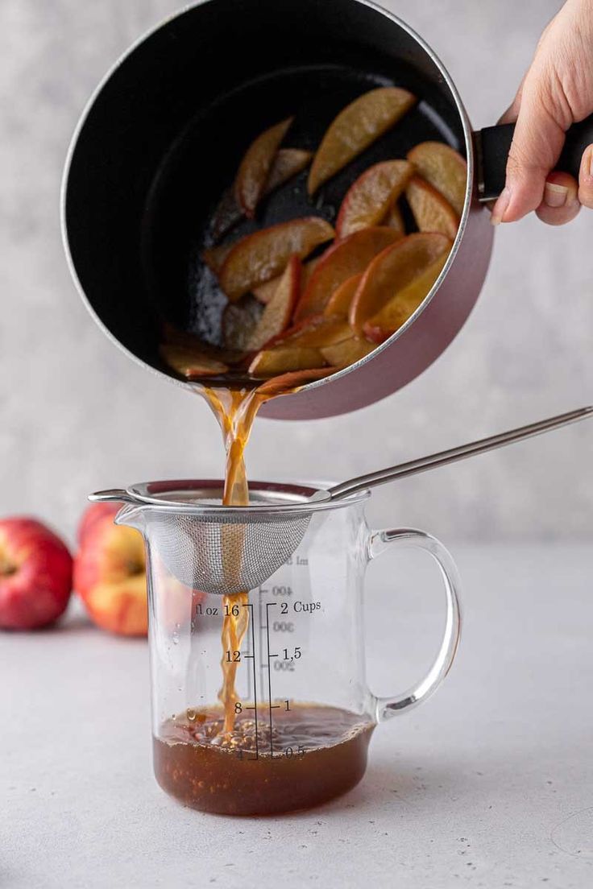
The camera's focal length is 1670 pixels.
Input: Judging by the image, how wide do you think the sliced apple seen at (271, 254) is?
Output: To fit around the sliced apple seen at (271, 254), the fingers should spread 2.1 cm.
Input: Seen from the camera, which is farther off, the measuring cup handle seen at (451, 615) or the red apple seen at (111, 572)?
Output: When the measuring cup handle seen at (451, 615) and the red apple seen at (111, 572) are compared by camera distance, the farther is the red apple.
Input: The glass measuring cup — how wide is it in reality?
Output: The glass measuring cup has a width of 12.2 cm.
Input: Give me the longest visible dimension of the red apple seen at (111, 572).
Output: The longest measurement of the red apple seen at (111, 572) is around 7.0 cm.
